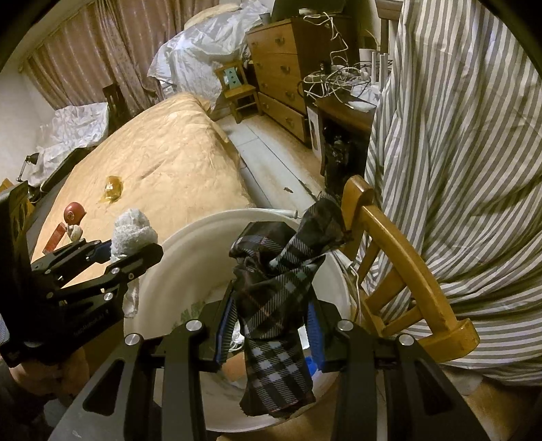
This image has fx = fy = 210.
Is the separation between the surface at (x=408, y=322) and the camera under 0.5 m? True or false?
true

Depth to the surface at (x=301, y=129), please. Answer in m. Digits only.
1.199

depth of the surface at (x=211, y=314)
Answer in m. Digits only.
0.085

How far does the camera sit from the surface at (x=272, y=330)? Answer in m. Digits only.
0.093

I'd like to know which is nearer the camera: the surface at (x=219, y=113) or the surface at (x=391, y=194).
surface at (x=391, y=194)

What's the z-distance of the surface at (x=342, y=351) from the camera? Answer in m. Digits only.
0.063

